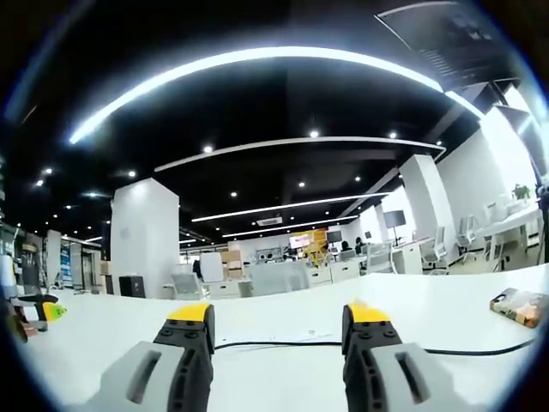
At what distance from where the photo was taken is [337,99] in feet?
6.736

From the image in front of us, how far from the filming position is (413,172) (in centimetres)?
308.2

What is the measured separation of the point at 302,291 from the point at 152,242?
8.314ft

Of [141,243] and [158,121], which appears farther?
[141,243]

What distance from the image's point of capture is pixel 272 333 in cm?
36.5

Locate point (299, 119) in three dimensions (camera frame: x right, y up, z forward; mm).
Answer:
(343, 1497, 2448)

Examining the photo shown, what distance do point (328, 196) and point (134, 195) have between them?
4.871 meters

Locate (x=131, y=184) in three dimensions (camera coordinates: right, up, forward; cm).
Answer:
(-258.0, 59.4, 241.4)

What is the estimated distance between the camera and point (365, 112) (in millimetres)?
2258

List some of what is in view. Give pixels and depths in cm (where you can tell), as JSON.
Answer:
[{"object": "small printed packet", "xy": [519, 306]}, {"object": "white table", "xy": [257, 373], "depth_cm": 19.5}, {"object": "black data cable", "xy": [274, 343]}]

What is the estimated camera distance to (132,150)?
2163 mm

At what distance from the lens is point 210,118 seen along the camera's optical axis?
2149mm

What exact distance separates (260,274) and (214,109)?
7.015 feet

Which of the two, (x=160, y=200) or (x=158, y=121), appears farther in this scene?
(x=160, y=200)

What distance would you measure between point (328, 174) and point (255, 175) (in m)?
1.747

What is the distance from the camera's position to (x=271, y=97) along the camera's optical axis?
1994 millimetres

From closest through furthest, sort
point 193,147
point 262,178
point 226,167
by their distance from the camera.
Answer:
point 193,147
point 226,167
point 262,178

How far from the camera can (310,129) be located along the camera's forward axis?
2663 mm
